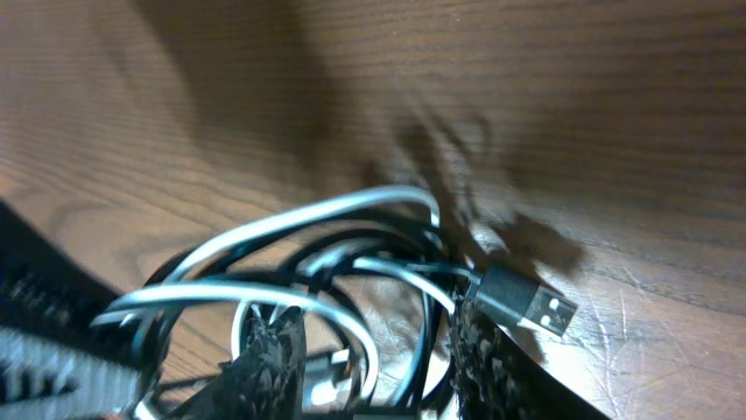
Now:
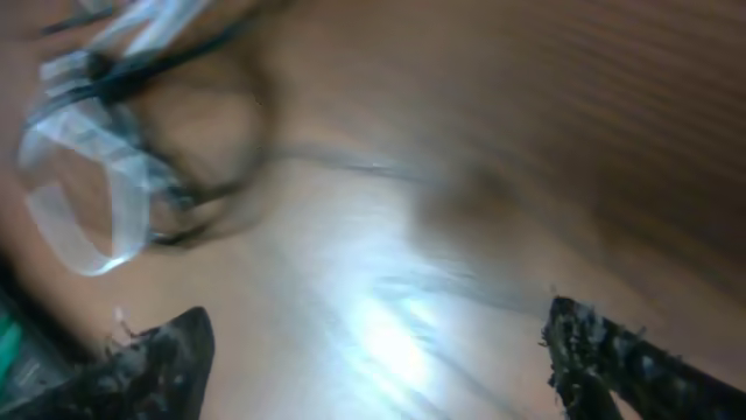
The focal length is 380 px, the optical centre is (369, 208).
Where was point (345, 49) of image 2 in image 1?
[264, 186]
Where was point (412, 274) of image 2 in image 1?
[376, 345]
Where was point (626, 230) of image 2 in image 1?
[510, 253]
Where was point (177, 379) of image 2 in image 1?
on the gripper
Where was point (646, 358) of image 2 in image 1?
on the gripper
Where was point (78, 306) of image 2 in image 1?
out of view
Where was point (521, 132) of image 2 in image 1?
[403, 204]
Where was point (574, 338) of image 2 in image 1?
on the gripper
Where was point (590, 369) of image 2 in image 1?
on the gripper
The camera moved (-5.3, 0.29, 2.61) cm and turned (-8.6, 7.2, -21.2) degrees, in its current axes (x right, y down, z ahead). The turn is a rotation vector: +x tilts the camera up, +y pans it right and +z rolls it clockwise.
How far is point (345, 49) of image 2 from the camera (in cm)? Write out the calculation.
Same point in image 1: (264, 186)
Lens distortion: small
Corrected for the turn = (264, 186) rotated by (8.6, -7.2, 21.2) degrees = (235, 78)
Shift in x = 235 - 345 = -110 px
Pixels from centre = 235 - 369 = -134 px
Depth = (focal length * move right - pixels from centre * move ahead) / shift = (380 * (-5.3) - (-134) * 2.61) / (-110) = (-2014 - (-349.74)) / (-110) = -1664.26 / (-110) = 15.1 cm
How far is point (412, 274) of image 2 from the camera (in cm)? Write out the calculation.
Same point in image 1: (376, 345)
Lens distortion: small
Corrected for the turn = (376, 345) rotated by (8.6, -7.2, 21.2) degrees = (291, 271)
Shift in x = 291 - 412 = -121 px
Pixels from centre = 291 - 369 = -78 px
Depth = (focal length * move right - pixels from centre * move ahead) / shift = (380 * (-5.3) - (-78) * 2.61) / (-121) = (-2014 - (-203.58)) / (-121) = -1810.42 / (-121) = 15.0 cm
